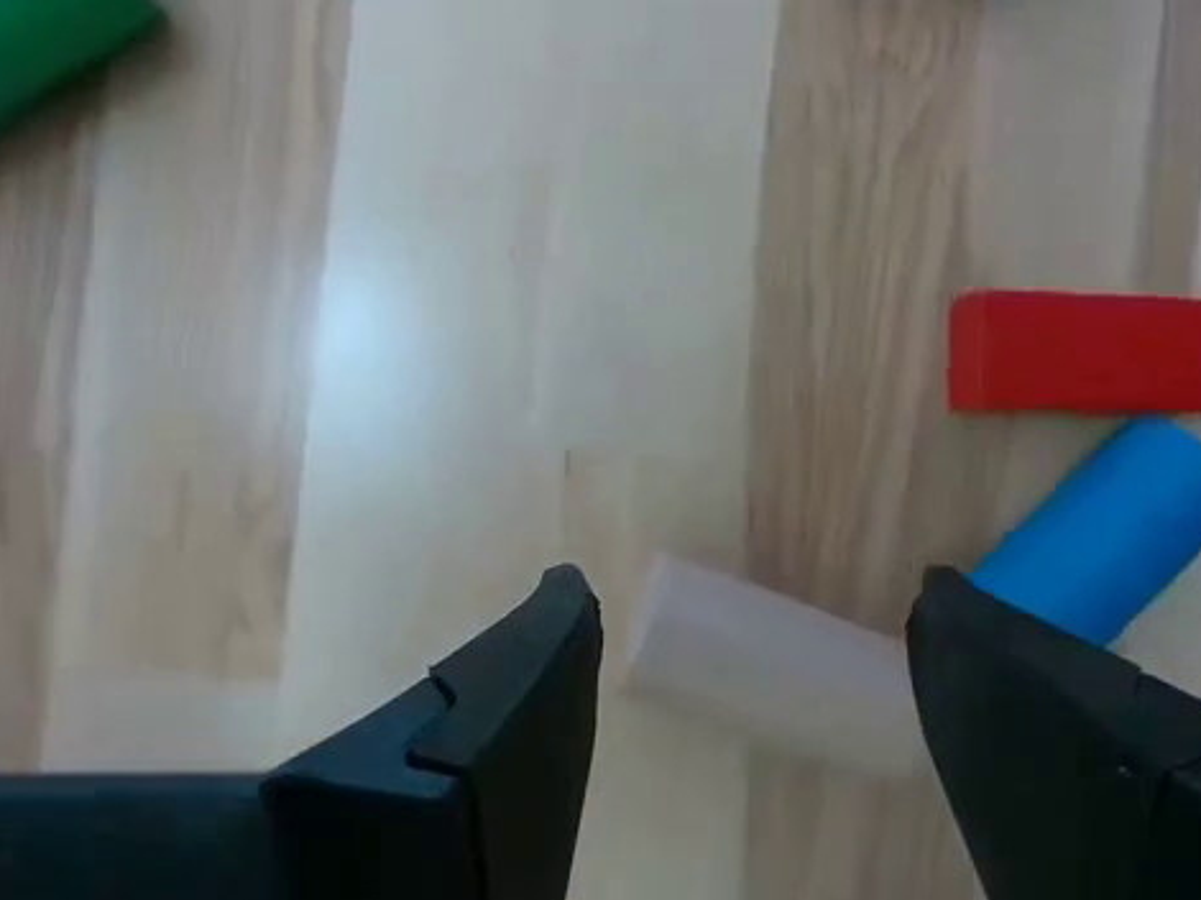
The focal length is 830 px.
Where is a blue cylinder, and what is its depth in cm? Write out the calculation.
Location: (1117, 533)
Edge pixels: (1059, 481), (1163, 586)
Size in pixels = √((1163 − 1059)² + (586 − 481)²) = 148 px
Physical size ≈ 2.9 cm
Distance from the camera = focal length × physical size / size in pixels = 830 × 2.9 / 148 = 16.3 cm
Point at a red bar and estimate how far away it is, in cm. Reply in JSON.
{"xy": [1120, 354], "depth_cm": 17.6}
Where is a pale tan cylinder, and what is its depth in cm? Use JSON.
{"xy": [757, 671], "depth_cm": 17.3}
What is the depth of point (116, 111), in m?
0.159
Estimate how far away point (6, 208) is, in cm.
15.7
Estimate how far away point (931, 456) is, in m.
0.186
